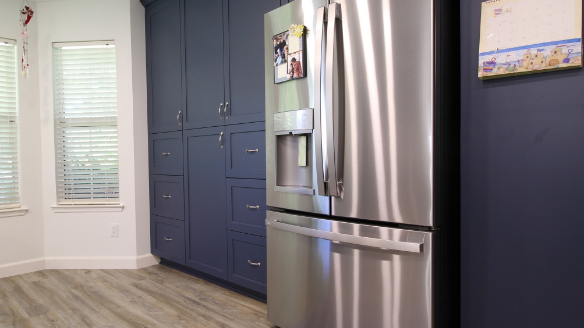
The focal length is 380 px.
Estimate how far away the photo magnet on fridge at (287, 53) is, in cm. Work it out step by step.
Edge pixels: (292, 24), (295, 79)
Physical span: about 27.6 cm
Span in the image = sqrt((295 - 292)^2 + (79 - 24)^2) = 55 px
Distance = focal length * physical span / span in the image = 380 * 27.6 / 55 = 190.7 cm
